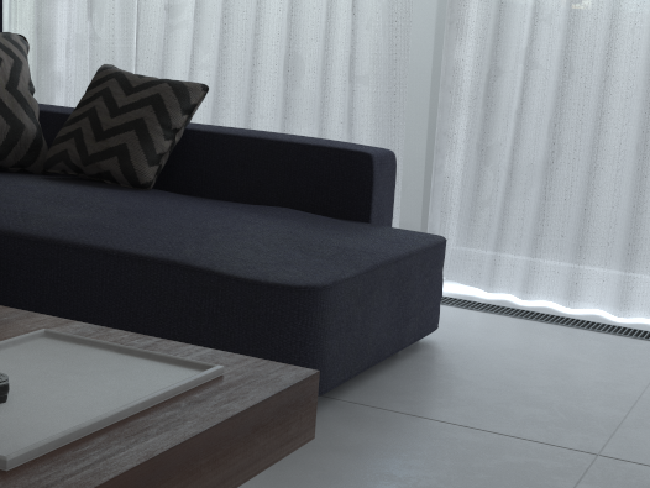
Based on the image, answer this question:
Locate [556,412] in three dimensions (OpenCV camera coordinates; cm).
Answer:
(54, 39, 249)

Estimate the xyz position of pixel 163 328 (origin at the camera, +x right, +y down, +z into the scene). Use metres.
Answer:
(-0.35, 0.19, 2.46)

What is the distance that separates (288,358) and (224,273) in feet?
0.76

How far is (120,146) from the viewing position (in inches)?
128

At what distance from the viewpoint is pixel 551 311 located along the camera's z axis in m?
3.48

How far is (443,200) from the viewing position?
3663 millimetres

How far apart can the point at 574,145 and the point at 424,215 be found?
651mm

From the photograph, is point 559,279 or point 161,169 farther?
point 559,279

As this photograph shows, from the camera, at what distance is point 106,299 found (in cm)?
252

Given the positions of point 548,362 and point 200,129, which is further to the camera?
point 200,129

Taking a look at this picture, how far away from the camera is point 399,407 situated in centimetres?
246

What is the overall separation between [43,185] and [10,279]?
1.64ft

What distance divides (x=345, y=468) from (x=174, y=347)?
0.61m

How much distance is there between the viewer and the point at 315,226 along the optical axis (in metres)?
2.90

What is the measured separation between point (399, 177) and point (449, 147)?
9.3 inches

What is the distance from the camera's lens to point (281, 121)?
3932 millimetres

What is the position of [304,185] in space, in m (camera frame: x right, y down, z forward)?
(-0.06, -0.17, 3.21)

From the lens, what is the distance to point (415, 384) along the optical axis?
263 centimetres

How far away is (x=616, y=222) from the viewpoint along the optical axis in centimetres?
344

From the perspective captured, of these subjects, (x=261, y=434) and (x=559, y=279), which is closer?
(x=261, y=434)

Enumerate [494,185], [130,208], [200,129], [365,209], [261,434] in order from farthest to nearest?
[494,185], [200,129], [365,209], [130,208], [261,434]

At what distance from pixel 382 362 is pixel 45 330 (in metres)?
1.31

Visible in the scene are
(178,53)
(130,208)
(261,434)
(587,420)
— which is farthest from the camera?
(178,53)
